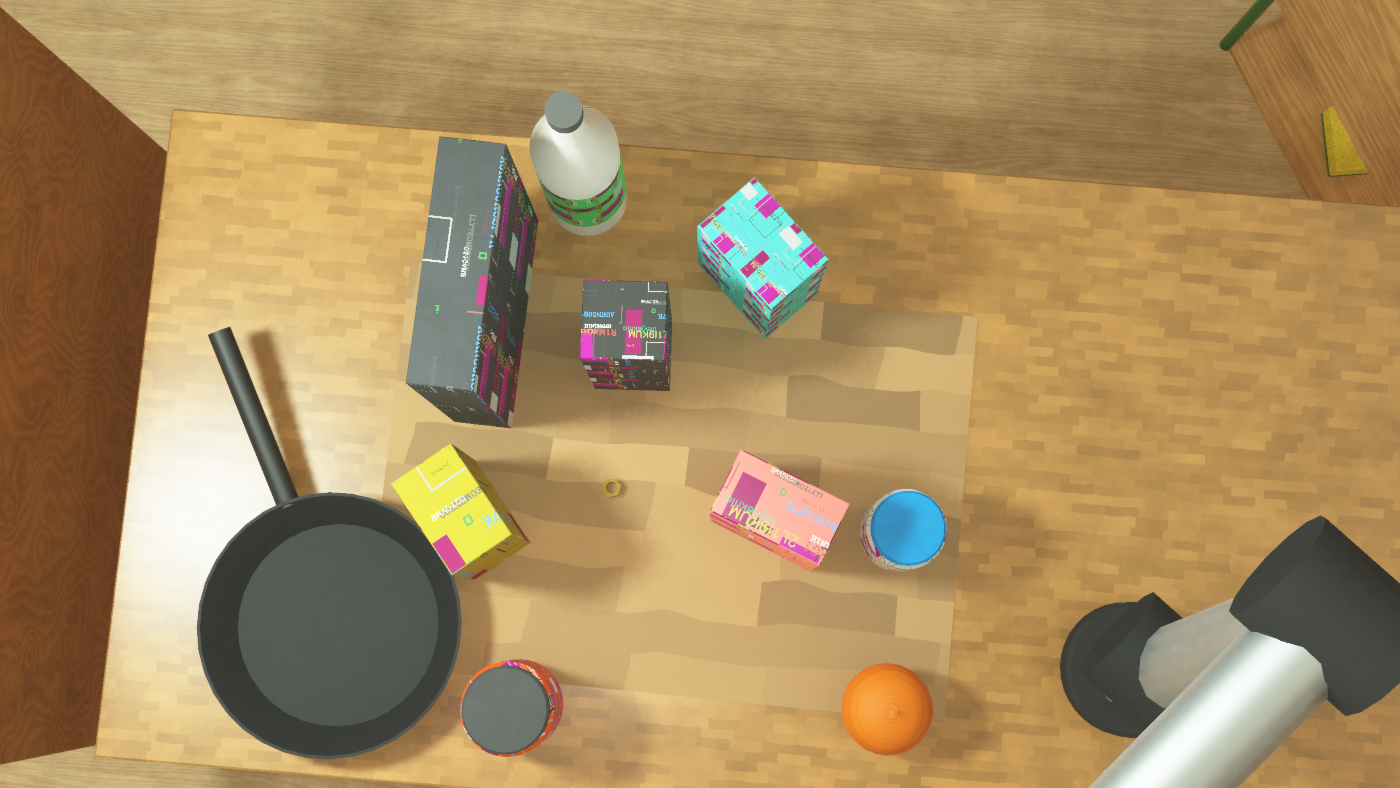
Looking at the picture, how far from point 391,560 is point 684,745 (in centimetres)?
32.1

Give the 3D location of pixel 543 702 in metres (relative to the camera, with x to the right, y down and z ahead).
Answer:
(-0.134, 0.264, 1.574)

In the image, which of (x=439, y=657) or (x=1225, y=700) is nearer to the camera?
(x=1225, y=700)

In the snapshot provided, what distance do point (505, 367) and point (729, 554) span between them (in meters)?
0.277

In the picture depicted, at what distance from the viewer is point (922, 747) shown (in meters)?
1.691

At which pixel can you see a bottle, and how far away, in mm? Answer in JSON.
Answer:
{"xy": [579, 165], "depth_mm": 1539}

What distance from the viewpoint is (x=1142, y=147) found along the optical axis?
2.515 m

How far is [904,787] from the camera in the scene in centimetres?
168.7

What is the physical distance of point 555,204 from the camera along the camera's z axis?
1.653m

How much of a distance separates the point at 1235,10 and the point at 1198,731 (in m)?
1.547

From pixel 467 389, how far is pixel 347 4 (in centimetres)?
126.0

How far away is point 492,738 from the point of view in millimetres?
1571

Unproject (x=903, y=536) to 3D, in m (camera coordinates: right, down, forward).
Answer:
(0.179, 0.125, 1.612)

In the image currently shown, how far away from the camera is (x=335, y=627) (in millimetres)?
1702

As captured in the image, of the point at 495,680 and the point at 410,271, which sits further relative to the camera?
the point at 410,271

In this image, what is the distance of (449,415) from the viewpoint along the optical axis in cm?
167.0

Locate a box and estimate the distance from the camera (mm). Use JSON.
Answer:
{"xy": [460, 513], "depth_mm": 1550}

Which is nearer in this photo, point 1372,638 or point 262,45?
point 1372,638

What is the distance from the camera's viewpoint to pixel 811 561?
1.550 metres
